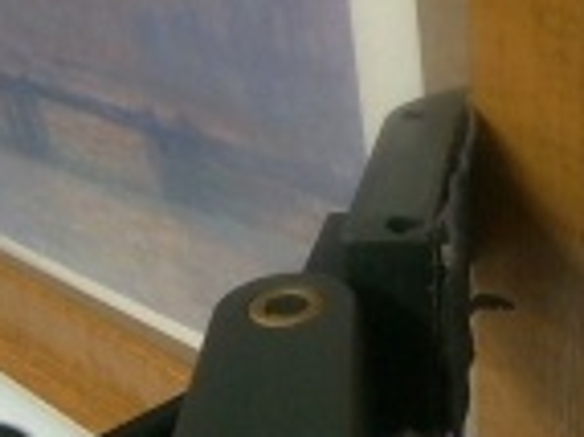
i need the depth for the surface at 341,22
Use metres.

0.112 metres

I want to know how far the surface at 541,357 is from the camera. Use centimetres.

9.1 centimetres

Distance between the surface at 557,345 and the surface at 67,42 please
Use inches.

4.8 inches

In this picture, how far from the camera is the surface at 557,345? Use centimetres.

8.9 centimetres

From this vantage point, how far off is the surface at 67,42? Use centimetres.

17.8 centimetres

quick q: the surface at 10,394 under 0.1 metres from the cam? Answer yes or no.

no

